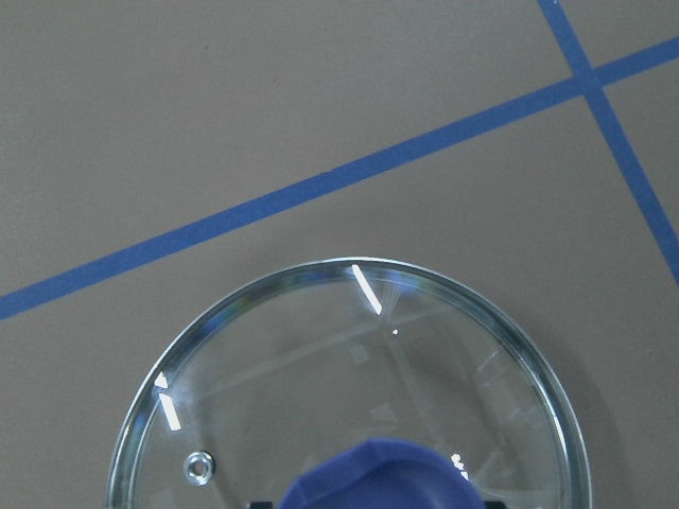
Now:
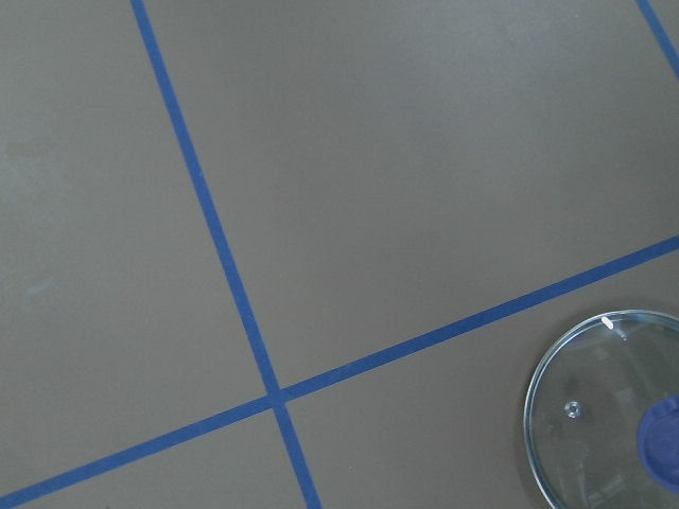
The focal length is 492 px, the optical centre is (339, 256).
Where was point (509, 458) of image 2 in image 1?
out of view
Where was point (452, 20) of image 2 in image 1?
out of view
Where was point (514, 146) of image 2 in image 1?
out of view
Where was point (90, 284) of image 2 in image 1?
out of view
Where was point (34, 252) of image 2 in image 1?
out of view
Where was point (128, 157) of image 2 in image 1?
out of view
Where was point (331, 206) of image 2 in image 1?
out of view
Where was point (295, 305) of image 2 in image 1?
out of view
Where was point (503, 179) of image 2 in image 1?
[147, 45]
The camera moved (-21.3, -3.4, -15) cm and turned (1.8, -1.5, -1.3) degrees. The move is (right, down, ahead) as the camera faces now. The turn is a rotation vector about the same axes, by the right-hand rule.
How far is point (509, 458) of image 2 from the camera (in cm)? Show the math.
Same point in image 1: out of view, so can't triangulate
Estimated depth ≈ 35.7 cm
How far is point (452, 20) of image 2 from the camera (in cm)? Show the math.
Same point in image 1: out of view, so can't triangulate
Estimated depth ≈ 41.1 cm
